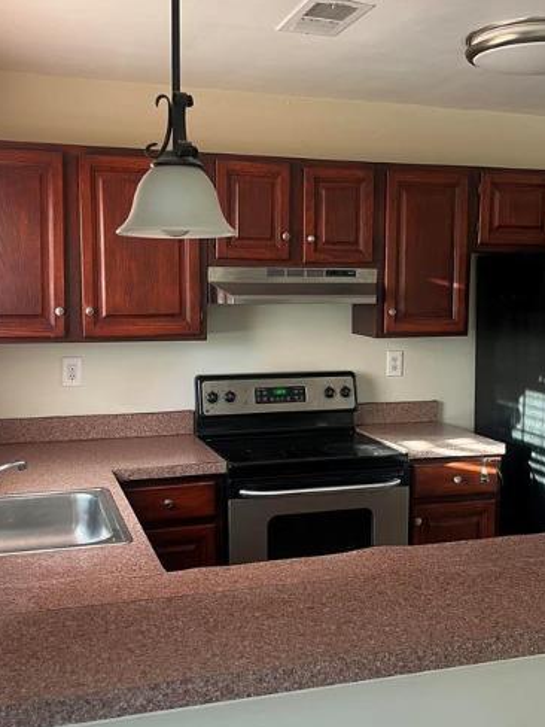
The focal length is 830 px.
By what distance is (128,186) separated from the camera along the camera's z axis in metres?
3.17

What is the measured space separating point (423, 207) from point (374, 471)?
3.84ft

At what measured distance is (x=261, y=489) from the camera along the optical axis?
10.1 ft

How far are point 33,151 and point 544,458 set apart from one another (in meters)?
2.36

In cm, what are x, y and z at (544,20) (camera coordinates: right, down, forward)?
(83, -105, 248)

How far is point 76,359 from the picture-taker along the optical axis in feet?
11.4

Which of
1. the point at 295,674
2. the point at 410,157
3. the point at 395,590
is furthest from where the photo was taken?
the point at 410,157

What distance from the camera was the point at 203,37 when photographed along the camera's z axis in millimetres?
2750

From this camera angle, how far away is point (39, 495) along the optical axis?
267 centimetres

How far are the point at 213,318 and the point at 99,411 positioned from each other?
0.63 meters

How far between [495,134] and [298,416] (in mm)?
1669

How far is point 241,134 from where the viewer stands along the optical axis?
11.9ft

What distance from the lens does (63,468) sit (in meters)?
2.99

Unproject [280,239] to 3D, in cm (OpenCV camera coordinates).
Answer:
(3, -51, 338)

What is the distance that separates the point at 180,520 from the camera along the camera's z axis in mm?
3077

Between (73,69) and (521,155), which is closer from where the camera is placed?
(73,69)

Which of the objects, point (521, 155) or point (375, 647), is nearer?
point (375, 647)

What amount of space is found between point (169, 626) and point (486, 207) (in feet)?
9.67

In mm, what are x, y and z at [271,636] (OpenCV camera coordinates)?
(-1, 351, 1066)

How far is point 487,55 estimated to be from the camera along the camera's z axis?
105 inches

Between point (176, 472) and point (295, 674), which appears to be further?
point (176, 472)

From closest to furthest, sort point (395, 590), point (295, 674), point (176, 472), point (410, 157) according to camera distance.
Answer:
1. point (295, 674)
2. point (395, 590)
3. point (176, 472)
4. point (410, 157)

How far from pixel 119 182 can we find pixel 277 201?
63 centimetres
